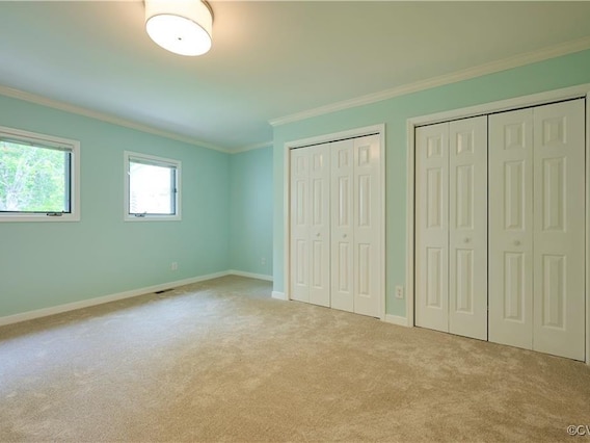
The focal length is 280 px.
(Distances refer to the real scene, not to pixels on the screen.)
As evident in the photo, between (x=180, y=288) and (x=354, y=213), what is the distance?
10.2ft

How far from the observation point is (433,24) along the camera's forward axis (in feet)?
6.61

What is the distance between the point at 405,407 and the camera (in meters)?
1.72

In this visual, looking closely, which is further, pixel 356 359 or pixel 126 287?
pixel 126 287

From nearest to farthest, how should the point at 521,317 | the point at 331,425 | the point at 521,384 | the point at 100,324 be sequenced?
1. the point at 331,425
2. the point at 521,384
3. the point at 521,317
4. the point at 100,324

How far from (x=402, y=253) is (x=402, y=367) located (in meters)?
1.22

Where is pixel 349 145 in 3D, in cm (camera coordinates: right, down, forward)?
(67, -94, 347)

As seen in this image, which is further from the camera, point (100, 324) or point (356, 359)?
point (100, 324)

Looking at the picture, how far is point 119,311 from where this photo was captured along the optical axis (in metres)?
3.55

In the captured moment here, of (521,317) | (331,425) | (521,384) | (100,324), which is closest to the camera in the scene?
(331,425)

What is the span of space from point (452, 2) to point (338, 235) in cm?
241

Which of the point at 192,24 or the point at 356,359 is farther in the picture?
the point at 356,359

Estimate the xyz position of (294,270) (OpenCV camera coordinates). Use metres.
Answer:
(0.00, 0.70, 3.98)

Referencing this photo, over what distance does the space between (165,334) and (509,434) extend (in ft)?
9.10

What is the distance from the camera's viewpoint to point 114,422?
1.61 m

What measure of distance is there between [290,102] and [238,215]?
2.89m

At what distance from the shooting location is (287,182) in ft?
13.1

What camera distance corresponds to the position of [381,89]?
3.07m

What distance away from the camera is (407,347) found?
2.50 m

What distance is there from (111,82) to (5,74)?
0.93m

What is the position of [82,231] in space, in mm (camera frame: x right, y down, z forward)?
(-2763, 129, 3730)

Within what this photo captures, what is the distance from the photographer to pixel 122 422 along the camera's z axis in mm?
1610

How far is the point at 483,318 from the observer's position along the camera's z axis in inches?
104
